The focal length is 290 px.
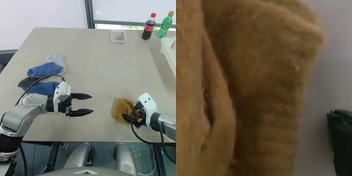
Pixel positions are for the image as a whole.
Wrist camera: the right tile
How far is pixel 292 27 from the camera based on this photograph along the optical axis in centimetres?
8.6

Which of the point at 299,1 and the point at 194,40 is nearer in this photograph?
the point at 194,40

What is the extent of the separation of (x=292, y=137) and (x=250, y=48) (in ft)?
0.094

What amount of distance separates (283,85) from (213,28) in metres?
0.027

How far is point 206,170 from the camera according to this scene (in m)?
0.072

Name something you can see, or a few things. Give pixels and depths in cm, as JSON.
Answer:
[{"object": "sock", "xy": [192, 101], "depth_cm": 6.7}]

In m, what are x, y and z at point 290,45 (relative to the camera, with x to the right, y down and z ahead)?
(0.007, -0.012, 0.086)

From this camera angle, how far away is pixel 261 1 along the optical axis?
91 mm

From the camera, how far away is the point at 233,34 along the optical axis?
85 mm

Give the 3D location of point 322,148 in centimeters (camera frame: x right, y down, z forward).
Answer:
(1.8, 1.9, 9.8)

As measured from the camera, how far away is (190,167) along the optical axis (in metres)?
0.068

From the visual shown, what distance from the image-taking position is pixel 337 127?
9.2cm

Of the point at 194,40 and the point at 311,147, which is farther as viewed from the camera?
the point at 311,147

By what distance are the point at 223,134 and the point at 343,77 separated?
53 millimetres

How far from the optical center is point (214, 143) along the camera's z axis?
0.073 m

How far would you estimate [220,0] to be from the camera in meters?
0.084
